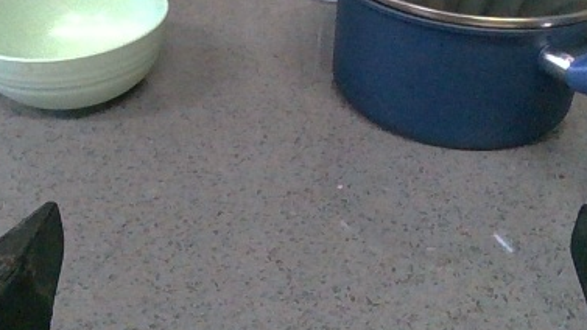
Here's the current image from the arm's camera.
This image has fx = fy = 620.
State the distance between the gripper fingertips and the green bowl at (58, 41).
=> About 0.392 m
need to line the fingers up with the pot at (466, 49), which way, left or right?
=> Right
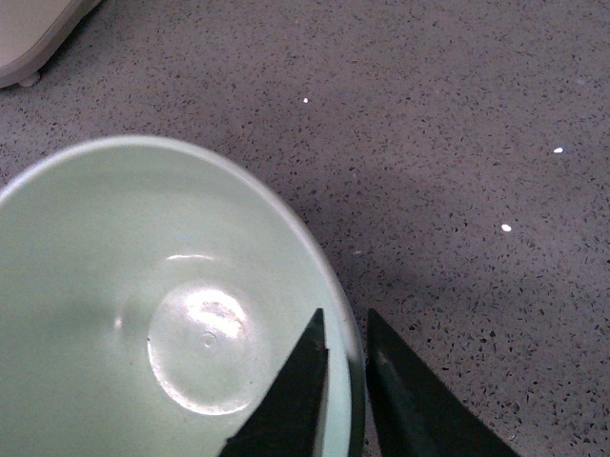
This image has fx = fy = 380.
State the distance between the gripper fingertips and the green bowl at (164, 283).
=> About 0.085 m
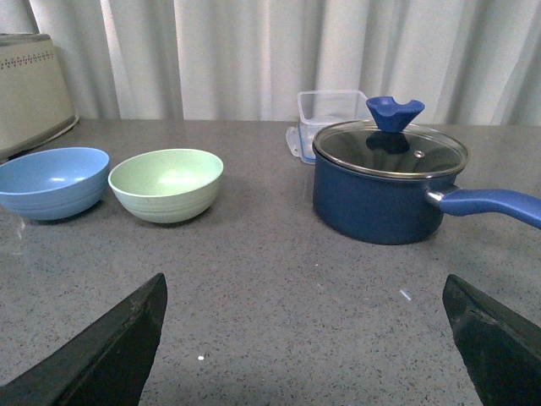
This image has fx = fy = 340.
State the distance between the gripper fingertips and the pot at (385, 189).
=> About 0.253 m
